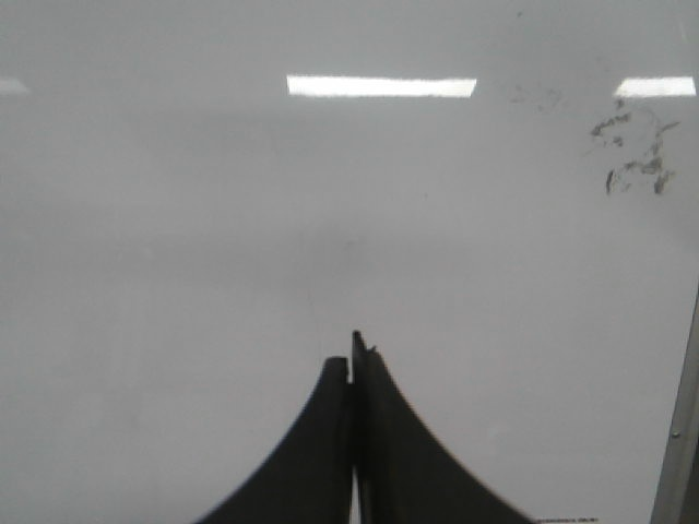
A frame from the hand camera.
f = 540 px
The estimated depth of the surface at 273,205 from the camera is 13 in.
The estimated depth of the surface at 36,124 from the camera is 12 in.
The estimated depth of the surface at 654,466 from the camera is 15 in.
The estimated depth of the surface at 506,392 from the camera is 14 in.
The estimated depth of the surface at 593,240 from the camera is 13 in.
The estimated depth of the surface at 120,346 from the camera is 14 in.
